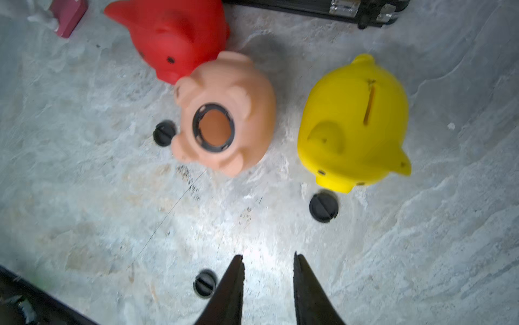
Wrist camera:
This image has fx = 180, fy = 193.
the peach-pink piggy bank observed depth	16.4 cm.
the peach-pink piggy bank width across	9.3 cm.
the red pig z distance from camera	17.5 cm.
